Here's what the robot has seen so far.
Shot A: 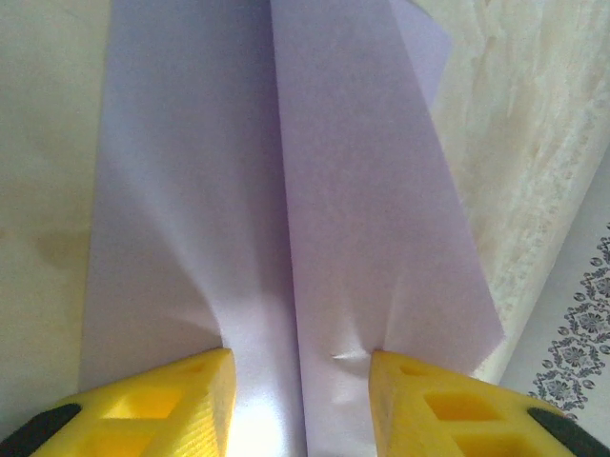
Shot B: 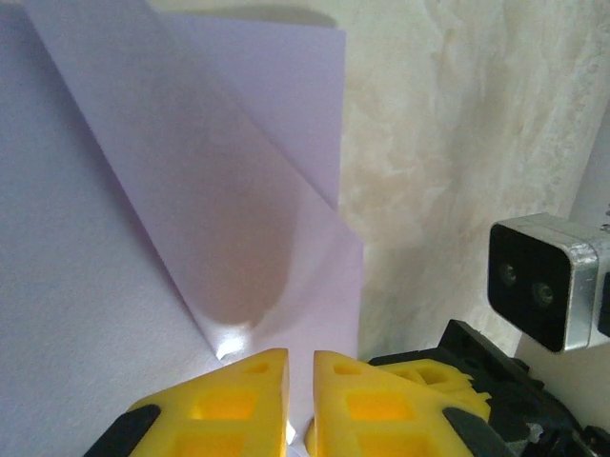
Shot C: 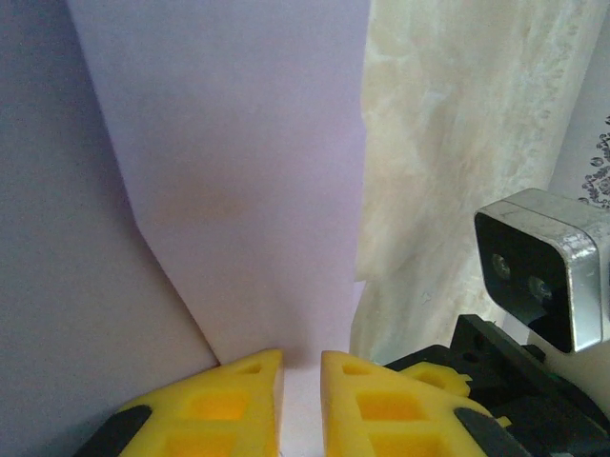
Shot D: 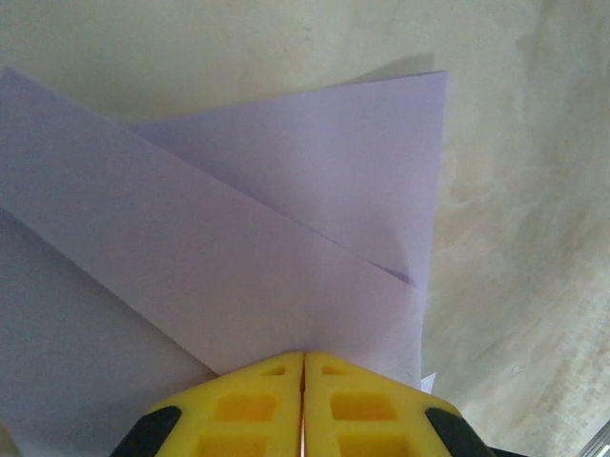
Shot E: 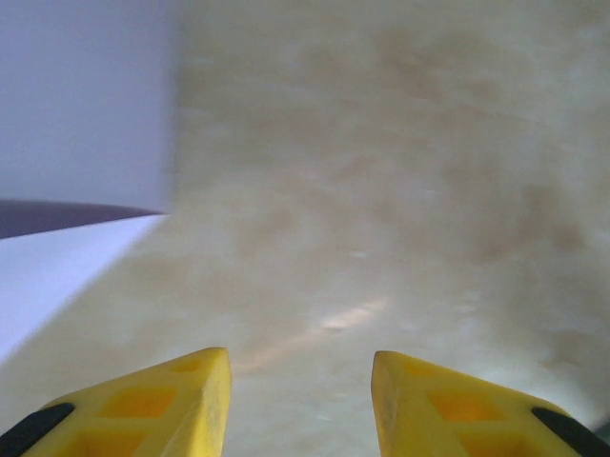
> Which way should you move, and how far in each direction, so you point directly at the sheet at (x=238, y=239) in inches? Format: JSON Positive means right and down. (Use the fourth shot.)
{"right_in": -0.5, "down_in": -1.6}
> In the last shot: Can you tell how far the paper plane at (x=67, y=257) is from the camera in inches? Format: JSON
{"estimate_in": 6.3}
